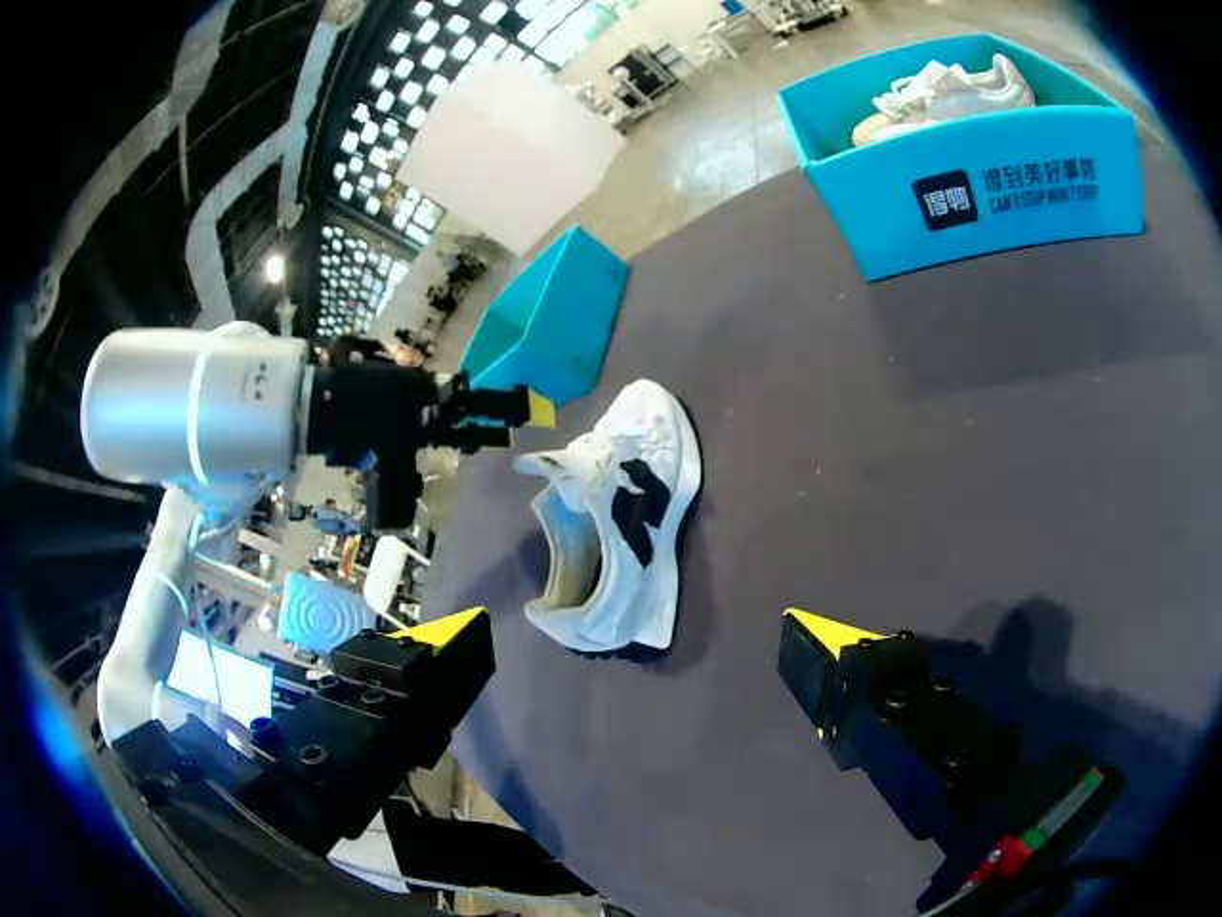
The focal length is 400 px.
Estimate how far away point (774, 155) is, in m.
2.079
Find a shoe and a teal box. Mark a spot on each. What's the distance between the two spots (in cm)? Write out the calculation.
Shoe: at (613, 505), depth ≈ 33.2 cm
Teal box: at (898, 201), depth ≈ 22.5 cm
Gap across the image ≈ 34.5 cm
Depth gap = 33.2 - 22.5 = 10.7 cm
Total distance = sqrt(gap across the image^2 + depth gap^2) = sqrt(34.5^2 + 10.7^2) = 36.1 cm
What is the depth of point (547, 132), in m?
4.043
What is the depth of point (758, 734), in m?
0.243
